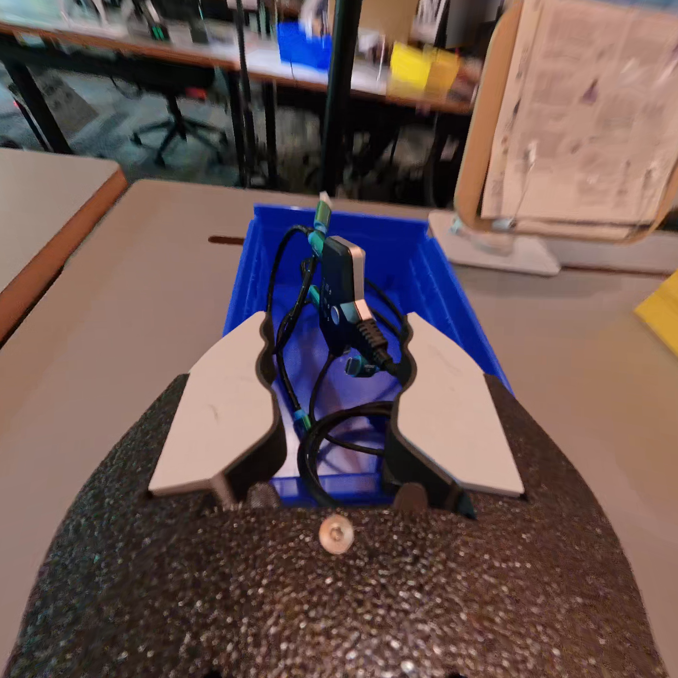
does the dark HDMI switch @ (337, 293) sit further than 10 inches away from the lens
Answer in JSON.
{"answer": false}
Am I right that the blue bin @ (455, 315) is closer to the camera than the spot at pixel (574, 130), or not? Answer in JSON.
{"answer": true}
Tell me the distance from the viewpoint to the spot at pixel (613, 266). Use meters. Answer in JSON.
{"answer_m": 0.555}
